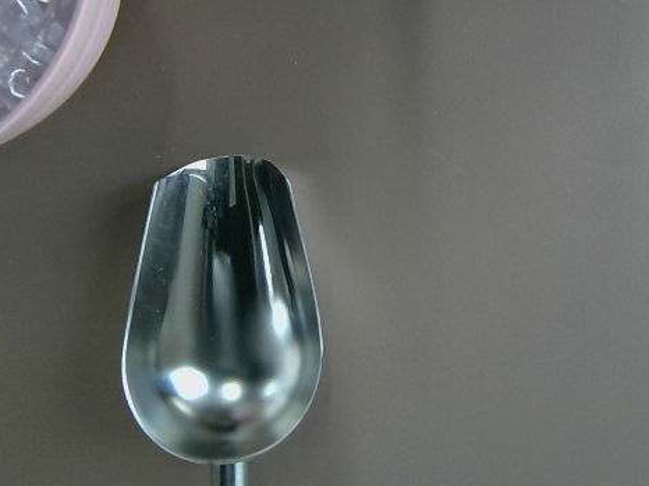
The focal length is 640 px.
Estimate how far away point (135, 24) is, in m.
0.347
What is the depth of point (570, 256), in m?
0.351
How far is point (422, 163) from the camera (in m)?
0.349
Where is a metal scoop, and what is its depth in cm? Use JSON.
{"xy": [222, 354], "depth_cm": 32.4}
